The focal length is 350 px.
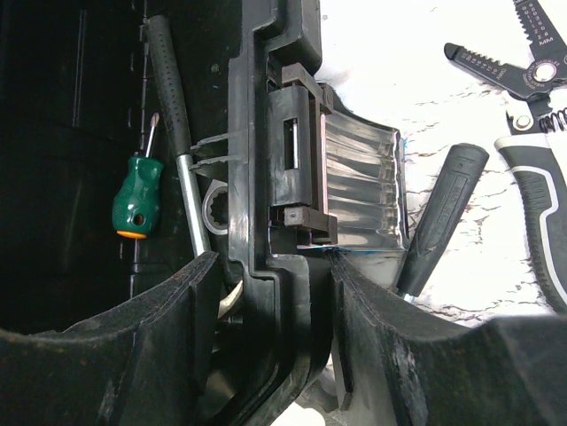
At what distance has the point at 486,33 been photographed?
0.597 ft

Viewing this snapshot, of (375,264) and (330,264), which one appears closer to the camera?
(330,264)

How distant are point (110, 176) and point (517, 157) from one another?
0.867ft

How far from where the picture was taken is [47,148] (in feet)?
0.739

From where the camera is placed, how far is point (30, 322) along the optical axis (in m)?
0.210

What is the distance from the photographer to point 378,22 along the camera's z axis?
21.1cm

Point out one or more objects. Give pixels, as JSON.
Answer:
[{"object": "wire stripper", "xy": [533, 82]}]

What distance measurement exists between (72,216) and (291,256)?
197 millimetres

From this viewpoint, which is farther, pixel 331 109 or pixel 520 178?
pixel 520 178

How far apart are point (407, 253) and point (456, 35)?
0.402ft

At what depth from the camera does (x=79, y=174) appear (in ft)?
0.798

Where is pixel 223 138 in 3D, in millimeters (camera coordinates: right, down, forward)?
(-22, -27, 121)

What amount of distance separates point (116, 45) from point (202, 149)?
0.714 ft

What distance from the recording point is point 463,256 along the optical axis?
6.94 inches

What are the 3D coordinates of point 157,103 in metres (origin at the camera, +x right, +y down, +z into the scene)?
(-0.107, -0.092, 0.287)

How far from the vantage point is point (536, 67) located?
162 mm

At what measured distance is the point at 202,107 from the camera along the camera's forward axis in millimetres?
263
